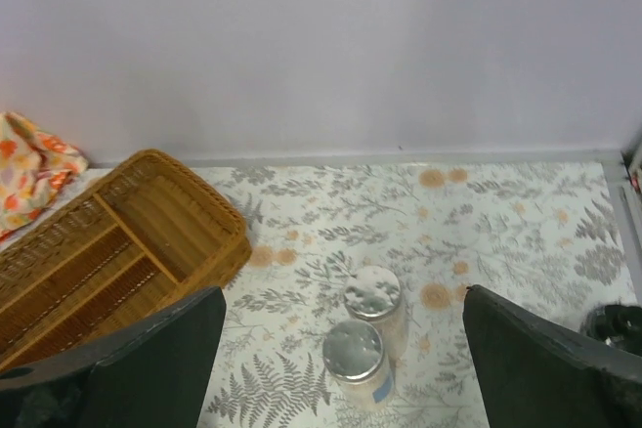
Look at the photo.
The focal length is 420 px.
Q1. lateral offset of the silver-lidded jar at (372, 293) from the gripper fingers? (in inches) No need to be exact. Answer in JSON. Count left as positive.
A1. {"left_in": -1}

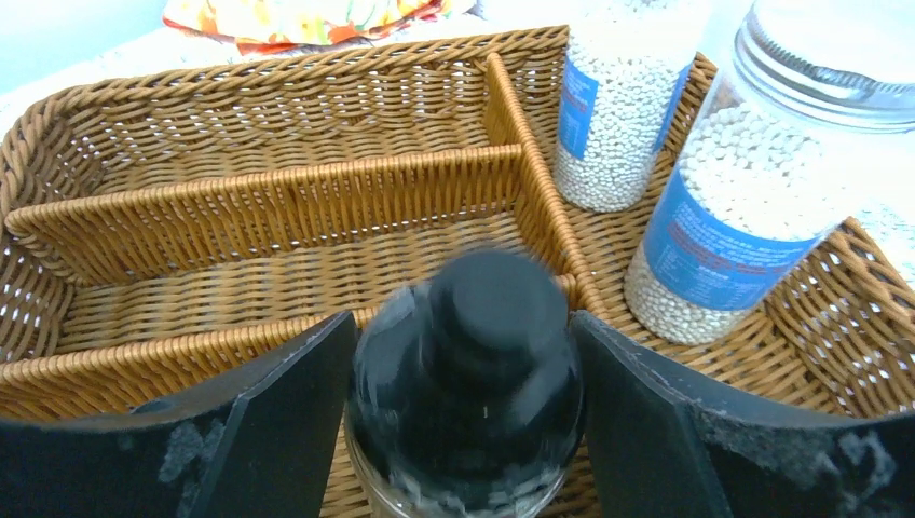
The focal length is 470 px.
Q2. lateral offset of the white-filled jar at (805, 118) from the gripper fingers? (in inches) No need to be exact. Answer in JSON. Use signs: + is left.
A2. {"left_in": -4}

